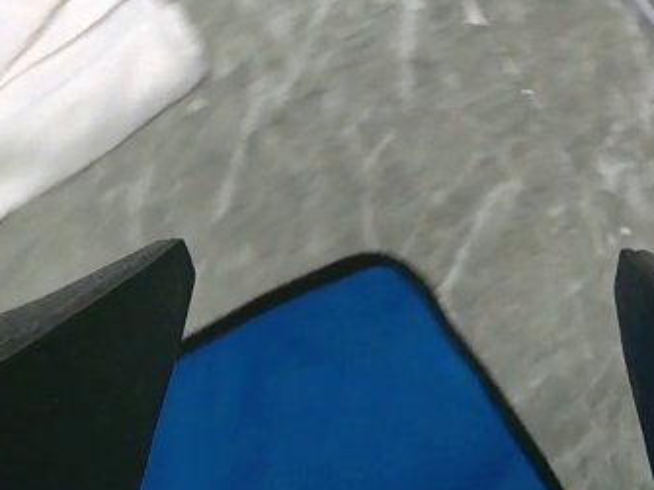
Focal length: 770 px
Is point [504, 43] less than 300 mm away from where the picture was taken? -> no
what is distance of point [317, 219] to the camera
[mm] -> 425 mm
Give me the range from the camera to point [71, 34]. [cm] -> 43.0 cm
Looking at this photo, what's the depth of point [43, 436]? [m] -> 0.103 m
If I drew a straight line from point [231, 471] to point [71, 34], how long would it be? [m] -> 0.247 m
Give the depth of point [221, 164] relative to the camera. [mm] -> 430 mm
